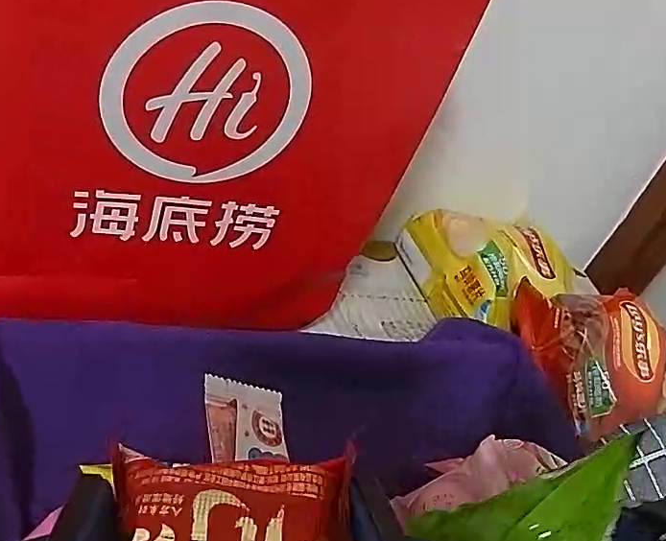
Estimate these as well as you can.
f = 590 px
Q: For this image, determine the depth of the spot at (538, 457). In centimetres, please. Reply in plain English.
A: Seen from the camera, the spot at (538, 457) lies at a depth of 30 centimetres.
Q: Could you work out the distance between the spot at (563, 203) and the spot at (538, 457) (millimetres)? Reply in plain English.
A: A straight line from the spot at (563, 203) to the spot at (538, 457) would be 367 millimetres long.
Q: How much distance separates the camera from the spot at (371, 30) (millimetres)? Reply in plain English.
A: The z-distance from the camera to the spot at (371, 30) is 228 millimetres.
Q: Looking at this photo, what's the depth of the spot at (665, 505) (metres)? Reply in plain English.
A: The distance between the lens and the spot at (665, 505) is 0.19 metres.
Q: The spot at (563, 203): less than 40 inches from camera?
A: yes
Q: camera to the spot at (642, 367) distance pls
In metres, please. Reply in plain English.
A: Measured from the camera, the spot at (642, 367) is 0.43 metres away.
